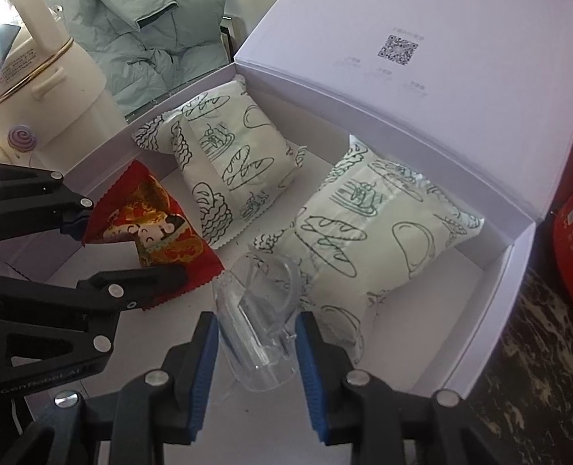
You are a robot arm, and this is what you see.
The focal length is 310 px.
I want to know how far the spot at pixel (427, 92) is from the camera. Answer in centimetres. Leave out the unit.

13.8

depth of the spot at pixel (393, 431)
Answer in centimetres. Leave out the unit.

5.5

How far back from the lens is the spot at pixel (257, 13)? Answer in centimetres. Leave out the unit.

60.5

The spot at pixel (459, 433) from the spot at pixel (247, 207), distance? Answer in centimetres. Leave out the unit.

15.2

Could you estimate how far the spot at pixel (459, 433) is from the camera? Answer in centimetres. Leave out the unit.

5.2

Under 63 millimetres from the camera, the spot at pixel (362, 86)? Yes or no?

no

